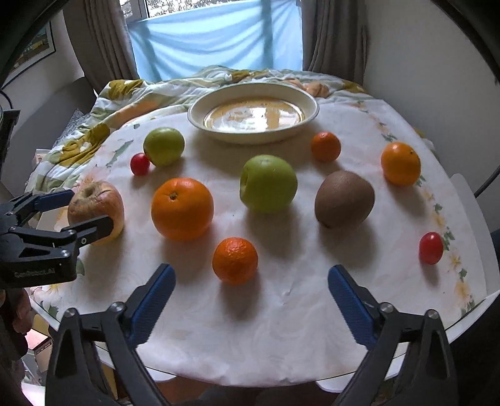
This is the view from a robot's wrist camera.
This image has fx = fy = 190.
If you set aside whichever of the small mandarin located at (235, 261) and the cherry tomato located at (140, 164) is farther from the camera, is the small mandarin located at (235, 261) what remains?
a: no b: yes
b
Which image half, left or right, should the arm drop a lid in so it shares a side with the kiwi located at (344, 198)?
a: right b: left
a
In image pixels, stepping by dx = x of the small mandarin located at (235, 261) minus x of the cherry tomato located at (140, 164) moves you which way, right or left?
a: left b: right
b
Which is horizontally closer to the right edge of the image, the green apple located at (268, 183) or the kiwi located at (344, 198)?
a: the green apple b: the kiwi
b
